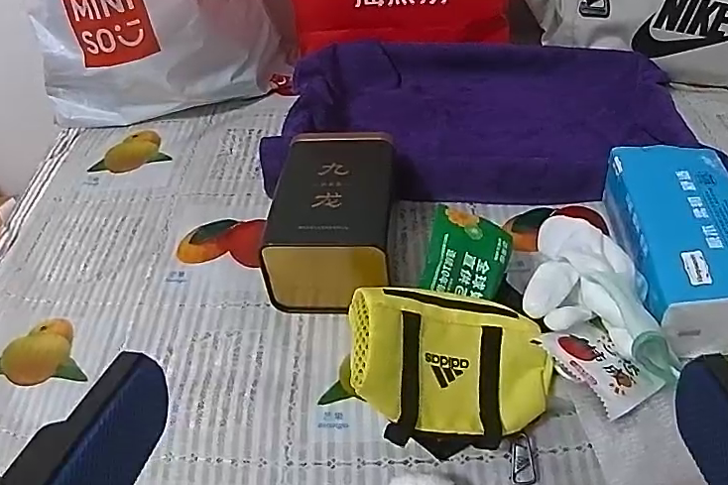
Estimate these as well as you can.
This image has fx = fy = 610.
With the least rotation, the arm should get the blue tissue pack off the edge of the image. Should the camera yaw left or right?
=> Left
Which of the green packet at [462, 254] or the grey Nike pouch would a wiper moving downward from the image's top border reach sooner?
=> The grey Nike pouch
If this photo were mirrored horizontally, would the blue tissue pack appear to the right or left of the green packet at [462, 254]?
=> Left
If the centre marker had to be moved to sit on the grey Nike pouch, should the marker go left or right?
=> Right
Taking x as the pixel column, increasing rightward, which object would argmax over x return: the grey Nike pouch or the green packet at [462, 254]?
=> The grey Nike pouch
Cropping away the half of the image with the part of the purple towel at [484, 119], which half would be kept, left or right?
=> Left
